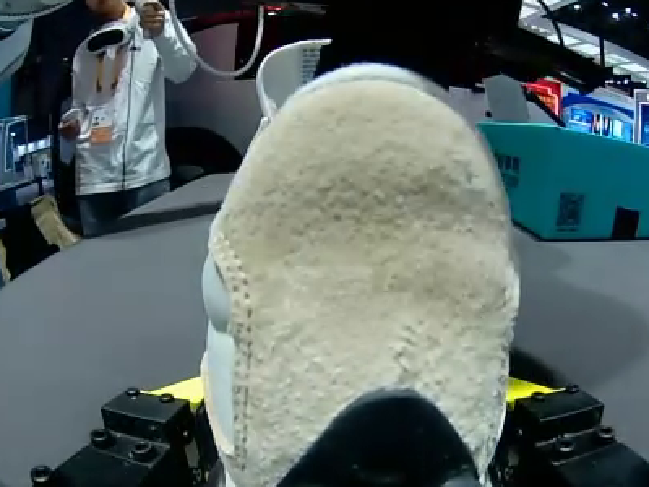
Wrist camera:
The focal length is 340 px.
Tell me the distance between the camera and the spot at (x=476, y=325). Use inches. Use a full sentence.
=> The picture puts the spot at (x=476, y=325) at a depth of 2.4 inches.
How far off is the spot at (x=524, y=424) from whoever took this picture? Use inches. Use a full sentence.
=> Looking through the camera, the spot at (x=524, y=424) is about 2.6 inches away.
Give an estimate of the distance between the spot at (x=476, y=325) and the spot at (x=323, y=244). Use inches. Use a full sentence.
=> A string stretched from the spot at (x=476, y=325) to the spot at (x=323, y=244) would measure 1.3 inches.
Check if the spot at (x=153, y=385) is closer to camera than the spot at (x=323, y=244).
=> No.
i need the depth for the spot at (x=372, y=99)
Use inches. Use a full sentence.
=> The spot at (x=372, y=99) lies at roughly 2.5 inches from the camera.
